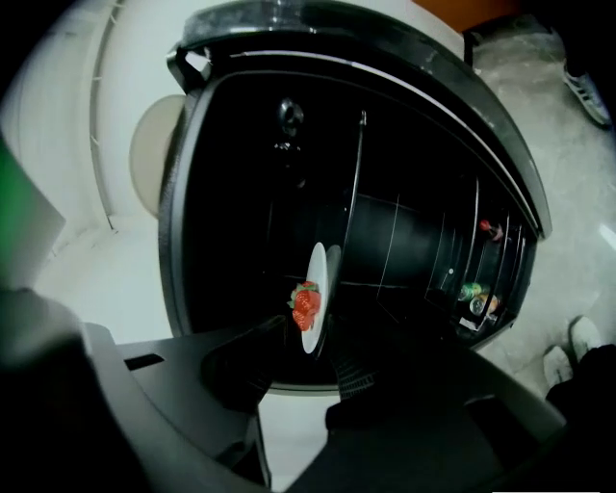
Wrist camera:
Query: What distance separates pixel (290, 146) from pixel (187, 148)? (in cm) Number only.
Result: 10.8
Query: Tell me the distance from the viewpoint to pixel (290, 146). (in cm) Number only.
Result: 15.0
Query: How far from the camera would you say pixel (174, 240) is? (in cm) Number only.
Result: 10.0
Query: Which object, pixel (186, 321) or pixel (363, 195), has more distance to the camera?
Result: pixel (363, 195)
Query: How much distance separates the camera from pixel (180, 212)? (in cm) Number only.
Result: 9.7
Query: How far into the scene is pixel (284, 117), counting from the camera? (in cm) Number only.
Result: 12.7
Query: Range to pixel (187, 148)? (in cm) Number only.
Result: 8.8
